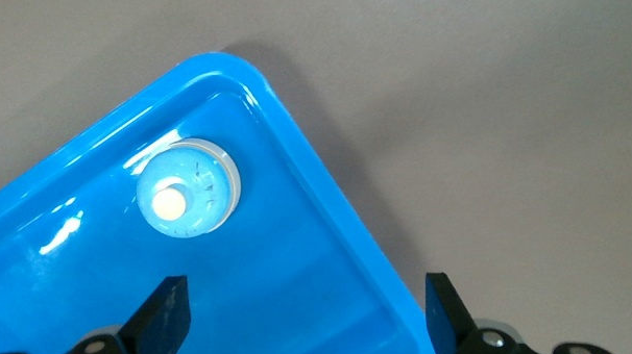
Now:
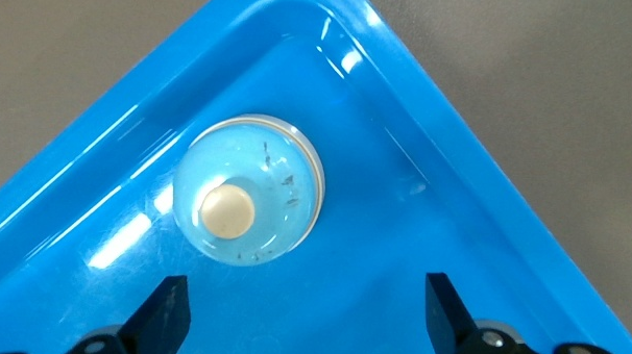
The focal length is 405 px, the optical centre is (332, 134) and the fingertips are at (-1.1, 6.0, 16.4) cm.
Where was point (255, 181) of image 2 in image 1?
[188, 186]
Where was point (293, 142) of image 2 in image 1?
[219, 162]
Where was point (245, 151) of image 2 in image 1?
[184, 167]
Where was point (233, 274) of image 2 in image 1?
[174, 243]
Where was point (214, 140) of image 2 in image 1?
[166, 156]
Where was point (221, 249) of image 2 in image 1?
[164, 226]
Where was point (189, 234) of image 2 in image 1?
[145, 215]
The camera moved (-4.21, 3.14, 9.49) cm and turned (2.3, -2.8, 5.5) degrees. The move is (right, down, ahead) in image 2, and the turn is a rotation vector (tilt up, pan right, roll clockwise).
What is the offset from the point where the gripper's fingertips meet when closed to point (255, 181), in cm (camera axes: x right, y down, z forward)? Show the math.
Same point in image 1: (188, 186)
Lens distortion: small
Without the rotation = (188, 186) rotated by (-2.3, 2.8, -5.5) degrees = (215, 214)
Shift in x = 215 − 255 = -40 px
Pixels from centre = 215 − 332 = -117 px
Depth = (focal length × move right − pixels from centre × move ahead) / shift = (405 × (-4.21) − (-117) × 9.49) / (-40) = (-1705.05 − (-1110.33)) / (-40) = -594.72 / (-40) = 14.9 cm
Right of the camera = (x − centre x) × depth / focal length = (255 − 332) × 14.9 / 405 = -2.8 cm
Down from the camera = (y − centre y) × depth / focal length = (181 − 134) × 14.9 / 405 = 1.7 cm
From the fingertips = (right, down, depth) − fingertips = (-2.8, 1.7, 14.9) − (-1.1, 6.0, 16.4) = (-1.7, -4.3, -1.5) cm
Between the fingers? no
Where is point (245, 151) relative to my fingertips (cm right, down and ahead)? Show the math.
Same point in image 1: (184, 167)
Lens distortion: small
Without the rotation = (184, 167) rotated by (-2.3, 2.8, -5.5) degrees = (210, 196)
Shift in y = 196 − 151 = 45 px
Pixels from centre = 196 − 134 = 62 px
Depth = (focal length × move down − pixels from centre × move ahead) / shift = (405 × 3.14 − 62 × 9.49) / 45 = (1271.7 − 588.38) / 45 = 683.32 / 45 = 15.2 cm
Right of the camera = (x − centre x) × depth / focal length = (245 − 332) × 15.2 / 405 = -3.3 cm
Down from the camera = (y − centre y) × depth / focal length = (151 − 134) × 15.2 / 405 = 0.6 cm
From the fingertips = (right, down, depth) − fingertips = (-3.3, 0.6, 15.2) − (-1.1, 6.0, 16.4) = (-2.2, -5.4, -1.2) cm
Between the fingers? no
